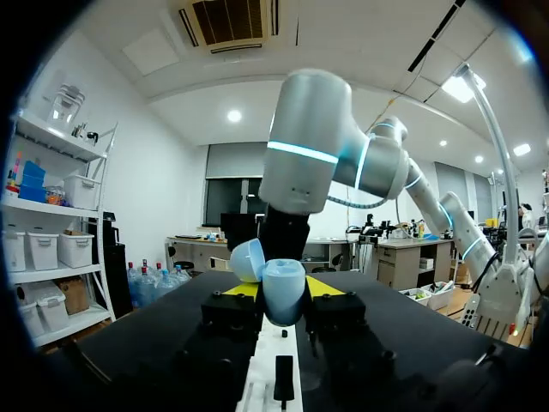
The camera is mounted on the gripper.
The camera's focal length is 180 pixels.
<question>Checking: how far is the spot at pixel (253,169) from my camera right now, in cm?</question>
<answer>321.5</answer>
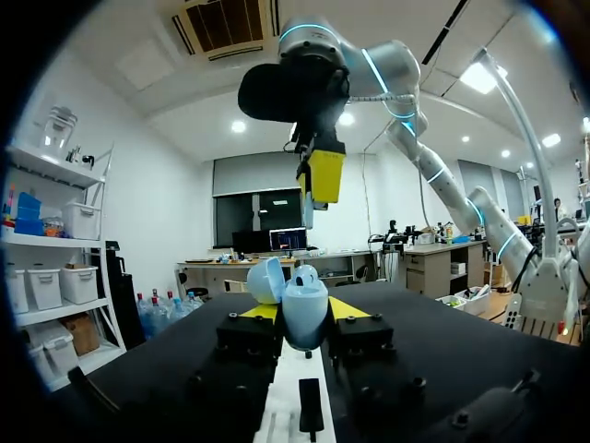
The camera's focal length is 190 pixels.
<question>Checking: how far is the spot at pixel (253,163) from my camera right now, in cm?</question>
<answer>321.2</answer>
